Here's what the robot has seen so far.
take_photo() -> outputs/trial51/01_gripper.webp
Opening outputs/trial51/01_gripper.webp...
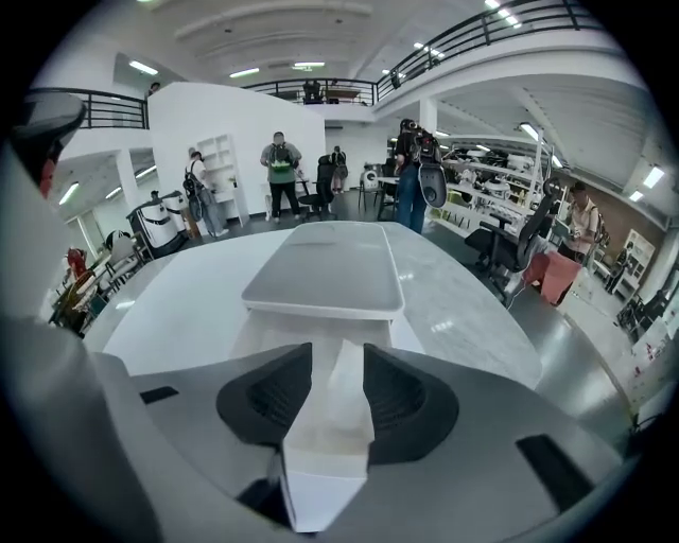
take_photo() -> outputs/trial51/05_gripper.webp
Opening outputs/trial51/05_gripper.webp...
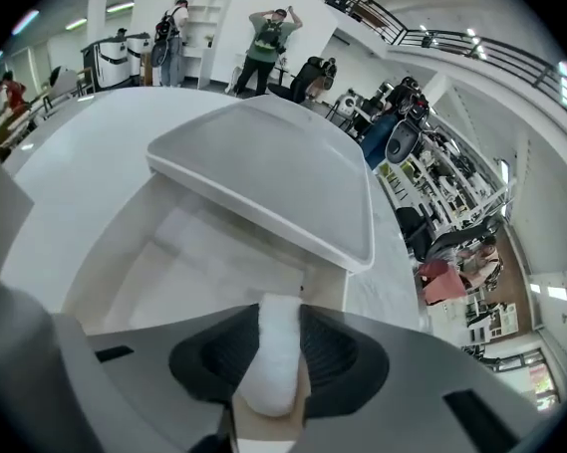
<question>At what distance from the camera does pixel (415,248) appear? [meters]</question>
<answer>1.09 m</answer>
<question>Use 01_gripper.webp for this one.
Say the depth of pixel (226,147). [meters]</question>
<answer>2.27 m</answer>
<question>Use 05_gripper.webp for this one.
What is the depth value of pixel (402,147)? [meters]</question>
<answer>1.16 m</answer>
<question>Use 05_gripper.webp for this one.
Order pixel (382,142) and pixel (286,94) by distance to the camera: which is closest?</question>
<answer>Pixel (382,142)</answer>
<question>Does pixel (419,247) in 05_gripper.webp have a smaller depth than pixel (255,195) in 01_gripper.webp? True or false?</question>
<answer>True</answer>
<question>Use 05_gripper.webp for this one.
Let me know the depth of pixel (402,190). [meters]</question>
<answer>3.16 m</answer>
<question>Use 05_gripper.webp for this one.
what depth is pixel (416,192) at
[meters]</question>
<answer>2.29 m</answer>
